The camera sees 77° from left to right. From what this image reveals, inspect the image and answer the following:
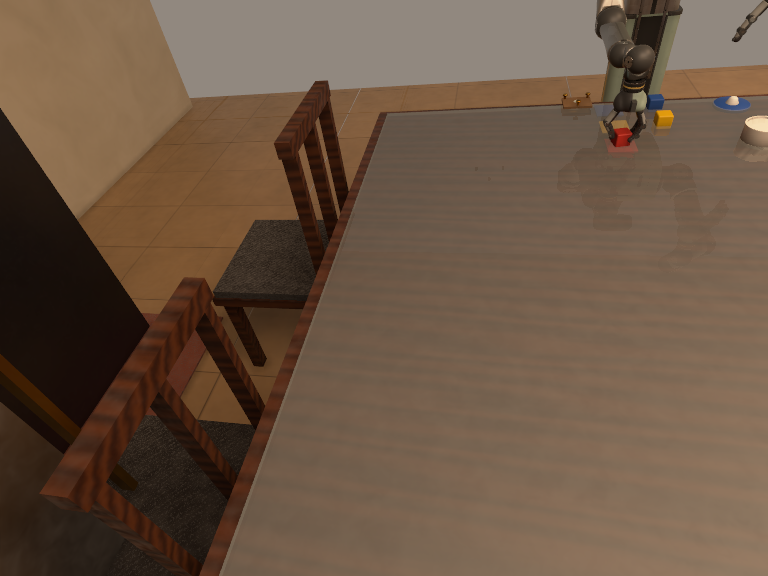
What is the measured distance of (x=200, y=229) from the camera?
9.538ft

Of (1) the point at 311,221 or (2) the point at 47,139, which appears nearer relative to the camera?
(1) the point at 311,221

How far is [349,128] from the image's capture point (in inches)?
143.47

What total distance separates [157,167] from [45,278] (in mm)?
2041

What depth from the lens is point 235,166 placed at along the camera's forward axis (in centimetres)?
343.2

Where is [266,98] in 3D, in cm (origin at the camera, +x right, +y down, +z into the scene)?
(-104.1, -167.8, 428.1)

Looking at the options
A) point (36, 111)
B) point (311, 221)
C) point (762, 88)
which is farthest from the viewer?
point (762, 88)

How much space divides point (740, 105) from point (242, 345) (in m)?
2.133

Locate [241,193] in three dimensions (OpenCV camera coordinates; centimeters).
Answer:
(-92.9, -61.6, 315.2)

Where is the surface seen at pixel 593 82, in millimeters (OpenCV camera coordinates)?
(1601, -1571, 3695)

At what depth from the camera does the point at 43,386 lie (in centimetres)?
177.5

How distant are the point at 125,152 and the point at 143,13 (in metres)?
1.116

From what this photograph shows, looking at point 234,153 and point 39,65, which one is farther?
point 234,153

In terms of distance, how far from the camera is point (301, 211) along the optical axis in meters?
1.472

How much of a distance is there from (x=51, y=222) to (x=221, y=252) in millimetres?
980

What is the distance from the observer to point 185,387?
204.1 cm

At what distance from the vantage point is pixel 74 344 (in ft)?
6.246

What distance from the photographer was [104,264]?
2042 millimetres

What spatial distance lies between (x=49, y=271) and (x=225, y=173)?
1758 mm

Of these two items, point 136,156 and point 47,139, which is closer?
point 47,139

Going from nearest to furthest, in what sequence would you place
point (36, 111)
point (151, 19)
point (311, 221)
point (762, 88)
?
point (311, 221) → point (36, 111) → point (762, 88) → point (151, 19)

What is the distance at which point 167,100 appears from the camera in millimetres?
4012

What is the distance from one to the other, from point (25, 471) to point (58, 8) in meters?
3.226
